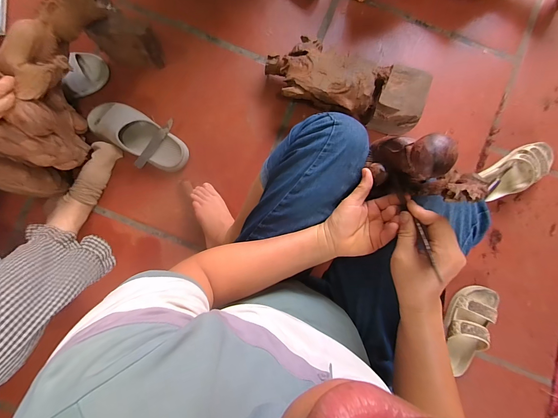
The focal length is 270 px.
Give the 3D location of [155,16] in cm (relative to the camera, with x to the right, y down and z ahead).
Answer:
(-32.1, -50.0, 71.1)

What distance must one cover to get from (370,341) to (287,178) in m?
0.280

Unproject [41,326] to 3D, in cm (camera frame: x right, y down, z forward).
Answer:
(-34.6, 17.2, 40.1)

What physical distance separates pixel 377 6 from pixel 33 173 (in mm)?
905

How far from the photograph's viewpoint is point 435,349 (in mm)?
339

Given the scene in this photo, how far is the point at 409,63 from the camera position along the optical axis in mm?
716

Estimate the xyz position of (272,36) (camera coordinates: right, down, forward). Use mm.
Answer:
(-17, -447, 709)

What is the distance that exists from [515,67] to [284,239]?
79.3 cm

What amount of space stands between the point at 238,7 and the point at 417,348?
83.7 cm

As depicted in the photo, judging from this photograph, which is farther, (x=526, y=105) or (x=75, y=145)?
(x=526, y=105)

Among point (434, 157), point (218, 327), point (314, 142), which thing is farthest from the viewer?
point (314, 142)

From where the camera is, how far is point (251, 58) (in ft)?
2.315

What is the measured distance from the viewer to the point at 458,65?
0.726 m

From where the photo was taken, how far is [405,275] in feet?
1.048

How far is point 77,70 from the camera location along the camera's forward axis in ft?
2.072

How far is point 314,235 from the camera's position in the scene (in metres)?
0.395

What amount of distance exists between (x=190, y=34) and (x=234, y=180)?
0.398 meters

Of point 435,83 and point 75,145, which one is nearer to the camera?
point 75,145

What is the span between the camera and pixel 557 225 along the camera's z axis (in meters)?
0.692

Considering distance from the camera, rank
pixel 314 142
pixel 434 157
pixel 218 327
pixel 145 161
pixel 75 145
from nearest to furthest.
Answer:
pixel 218 327, pixel 434 157, pixel 314 142, pixel 75 145, pixel 145 161

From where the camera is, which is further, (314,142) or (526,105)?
(526,105)

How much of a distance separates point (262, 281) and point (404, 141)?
272 mm

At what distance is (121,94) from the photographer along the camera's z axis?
2.274ft
